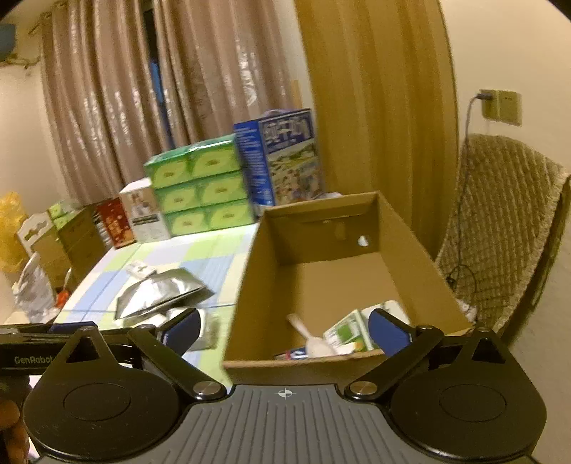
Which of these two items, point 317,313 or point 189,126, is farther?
point 189,126

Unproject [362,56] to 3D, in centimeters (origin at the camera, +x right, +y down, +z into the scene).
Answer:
(22.3, -53.8, 58.9)

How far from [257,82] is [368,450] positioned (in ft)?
5.090

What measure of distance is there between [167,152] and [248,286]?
52.0 cm

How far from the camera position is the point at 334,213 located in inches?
17.87

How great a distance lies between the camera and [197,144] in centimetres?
61.6

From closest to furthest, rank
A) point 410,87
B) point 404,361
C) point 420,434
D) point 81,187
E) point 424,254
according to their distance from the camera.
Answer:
point 420,434 → point 404,361 → point 424,254 → point 410,87 → point 81,187

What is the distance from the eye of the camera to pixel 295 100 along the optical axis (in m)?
1.017

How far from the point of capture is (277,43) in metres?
1.187

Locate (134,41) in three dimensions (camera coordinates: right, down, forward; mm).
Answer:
(-893, -1237, 1056)

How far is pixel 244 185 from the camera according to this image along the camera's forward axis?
2.158 feet

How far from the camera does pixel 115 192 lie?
1508mm

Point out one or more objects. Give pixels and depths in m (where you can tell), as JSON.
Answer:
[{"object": "green-and-white carton", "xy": [348, 333], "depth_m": 0.294}, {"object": "white plastic scoop", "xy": [309, 337]}, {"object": "open brown cardboard box", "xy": [410, 246], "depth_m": 0.304}]

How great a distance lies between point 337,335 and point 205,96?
4.939 feet

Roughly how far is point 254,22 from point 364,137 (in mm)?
1084

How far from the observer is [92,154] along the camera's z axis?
4.600ft

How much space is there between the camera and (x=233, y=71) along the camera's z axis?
123.5 centimetres

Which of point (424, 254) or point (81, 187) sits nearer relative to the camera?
point (424, 254)
